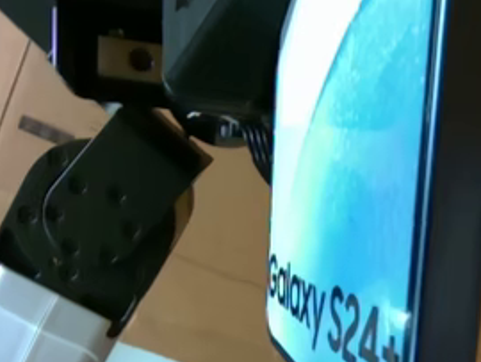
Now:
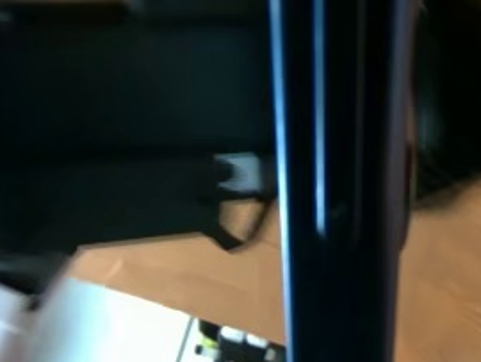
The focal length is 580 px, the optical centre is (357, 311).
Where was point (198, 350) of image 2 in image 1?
out of view
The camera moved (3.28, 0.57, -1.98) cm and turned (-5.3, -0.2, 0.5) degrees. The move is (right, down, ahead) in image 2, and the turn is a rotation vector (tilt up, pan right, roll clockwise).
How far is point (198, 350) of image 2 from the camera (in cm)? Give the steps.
Match in image 1: out of view, so can't triangulate
Depth ≈ 374.2 cm
